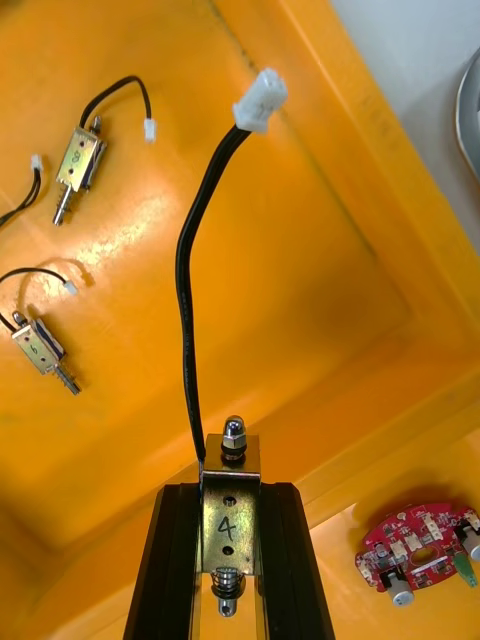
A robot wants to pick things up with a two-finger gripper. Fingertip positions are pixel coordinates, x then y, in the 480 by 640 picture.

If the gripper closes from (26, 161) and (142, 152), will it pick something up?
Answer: No

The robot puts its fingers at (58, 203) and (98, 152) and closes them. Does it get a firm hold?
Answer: No

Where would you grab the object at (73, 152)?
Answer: [[46, 164], [107, 196]]

